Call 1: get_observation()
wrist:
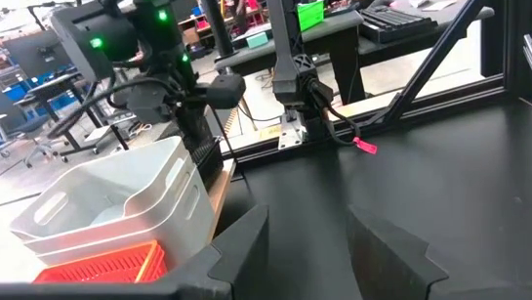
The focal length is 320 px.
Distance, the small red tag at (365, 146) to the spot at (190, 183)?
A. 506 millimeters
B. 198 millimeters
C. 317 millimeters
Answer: C.
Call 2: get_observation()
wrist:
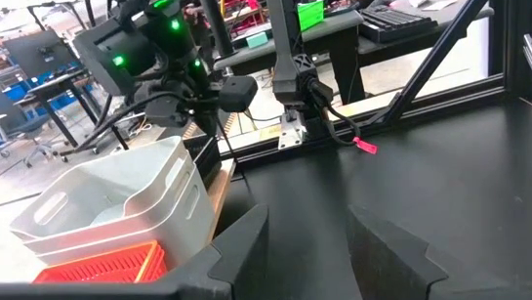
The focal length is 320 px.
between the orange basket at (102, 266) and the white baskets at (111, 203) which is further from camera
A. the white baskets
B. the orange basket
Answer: A.
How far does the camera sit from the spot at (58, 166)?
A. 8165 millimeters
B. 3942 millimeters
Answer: B.
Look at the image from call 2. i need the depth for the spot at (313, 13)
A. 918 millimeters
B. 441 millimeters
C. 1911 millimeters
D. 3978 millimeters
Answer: A.
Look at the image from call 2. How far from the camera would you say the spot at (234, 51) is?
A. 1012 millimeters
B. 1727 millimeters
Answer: A.
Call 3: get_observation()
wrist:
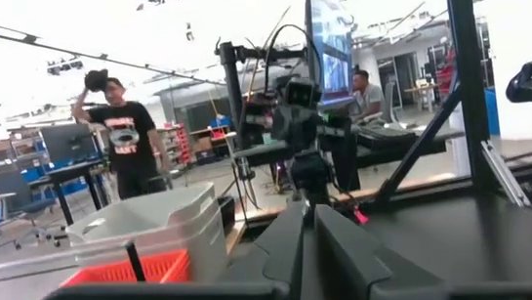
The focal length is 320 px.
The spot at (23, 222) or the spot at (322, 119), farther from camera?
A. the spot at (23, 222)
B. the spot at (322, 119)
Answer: A.
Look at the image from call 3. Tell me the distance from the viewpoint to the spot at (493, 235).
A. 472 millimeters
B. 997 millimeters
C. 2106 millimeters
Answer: A.
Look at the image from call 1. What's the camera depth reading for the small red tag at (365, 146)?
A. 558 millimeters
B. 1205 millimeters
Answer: A.
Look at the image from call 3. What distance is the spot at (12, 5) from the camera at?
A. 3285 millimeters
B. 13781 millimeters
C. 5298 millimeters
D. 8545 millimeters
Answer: A.
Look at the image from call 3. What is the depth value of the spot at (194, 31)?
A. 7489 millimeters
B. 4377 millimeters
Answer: B.
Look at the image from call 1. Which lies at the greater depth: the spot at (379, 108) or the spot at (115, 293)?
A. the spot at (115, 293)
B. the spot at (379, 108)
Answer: B.
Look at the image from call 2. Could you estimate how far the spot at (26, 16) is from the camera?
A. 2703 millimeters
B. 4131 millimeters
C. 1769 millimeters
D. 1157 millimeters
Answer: B.
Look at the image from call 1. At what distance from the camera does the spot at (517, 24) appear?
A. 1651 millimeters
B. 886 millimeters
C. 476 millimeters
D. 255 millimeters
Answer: C.
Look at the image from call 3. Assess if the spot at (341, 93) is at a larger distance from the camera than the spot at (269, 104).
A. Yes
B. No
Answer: A.
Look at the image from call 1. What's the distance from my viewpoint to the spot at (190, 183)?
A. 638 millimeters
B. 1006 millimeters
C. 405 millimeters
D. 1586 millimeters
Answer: C.
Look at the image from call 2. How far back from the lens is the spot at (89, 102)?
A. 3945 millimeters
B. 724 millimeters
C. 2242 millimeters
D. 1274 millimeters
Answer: A.
